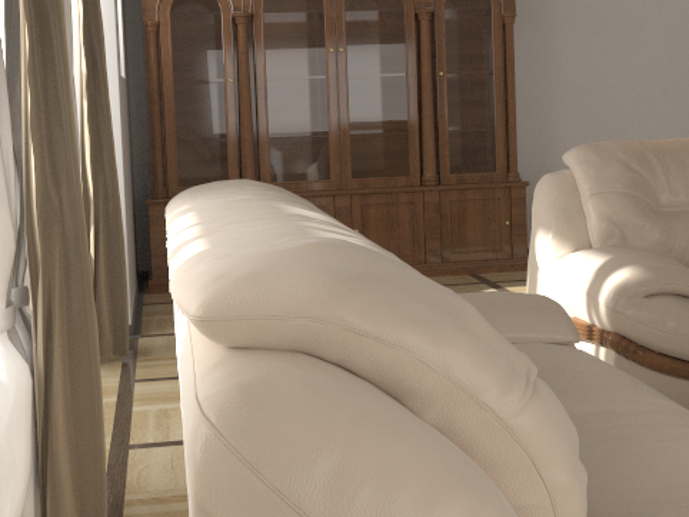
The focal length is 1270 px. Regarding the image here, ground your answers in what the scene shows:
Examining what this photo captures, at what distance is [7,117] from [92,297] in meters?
0.48

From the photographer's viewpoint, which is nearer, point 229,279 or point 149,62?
point 229,279

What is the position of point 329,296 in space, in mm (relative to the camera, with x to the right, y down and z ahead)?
(-16, 42, 1411)

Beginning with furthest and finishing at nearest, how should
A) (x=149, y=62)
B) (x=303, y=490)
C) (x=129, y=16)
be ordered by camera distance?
(x=129, y=16) > (x=149, y=62) > (x=303, y=490)

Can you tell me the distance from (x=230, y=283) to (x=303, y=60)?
20.2ft

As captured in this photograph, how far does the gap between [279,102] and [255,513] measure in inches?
247

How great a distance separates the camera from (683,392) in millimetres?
3820

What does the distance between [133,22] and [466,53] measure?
6.78ft

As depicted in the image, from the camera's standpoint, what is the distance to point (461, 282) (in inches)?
291

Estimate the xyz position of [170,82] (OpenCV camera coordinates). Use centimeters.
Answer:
(-100, -103, 737)

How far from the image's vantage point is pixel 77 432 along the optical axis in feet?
10.3

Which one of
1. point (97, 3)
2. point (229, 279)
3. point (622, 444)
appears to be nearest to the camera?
point (229, 279)

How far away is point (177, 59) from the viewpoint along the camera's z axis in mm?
7363

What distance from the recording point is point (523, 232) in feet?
25.3

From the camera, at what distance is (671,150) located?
4.46 meters

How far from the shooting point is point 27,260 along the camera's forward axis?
10.6 ft

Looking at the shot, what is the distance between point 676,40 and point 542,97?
101 cm

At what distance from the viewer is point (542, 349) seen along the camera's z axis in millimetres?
2958

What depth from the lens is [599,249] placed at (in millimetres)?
4123

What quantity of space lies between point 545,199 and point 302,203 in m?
2.13

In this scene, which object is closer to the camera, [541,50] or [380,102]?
[380,102]

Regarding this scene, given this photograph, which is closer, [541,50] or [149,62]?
[149,62]

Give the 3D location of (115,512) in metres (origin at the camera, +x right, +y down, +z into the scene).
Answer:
(-0.61, 0.68, 3.46)
